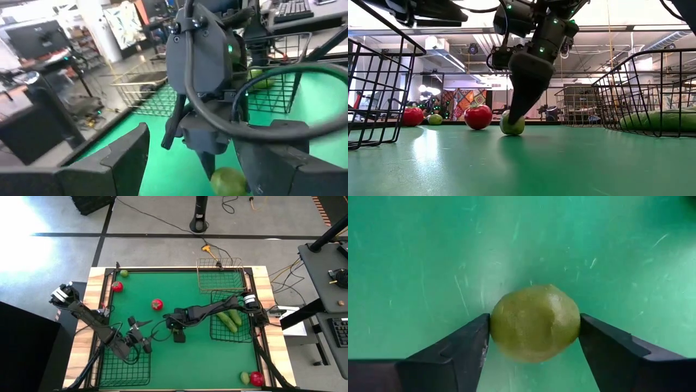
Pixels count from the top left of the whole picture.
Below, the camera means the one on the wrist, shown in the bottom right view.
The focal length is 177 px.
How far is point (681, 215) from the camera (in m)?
0.135
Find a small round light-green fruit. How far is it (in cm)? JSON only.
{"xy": [535, 322], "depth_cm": 9.2}
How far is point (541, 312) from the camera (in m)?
0.091
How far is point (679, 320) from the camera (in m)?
0.131
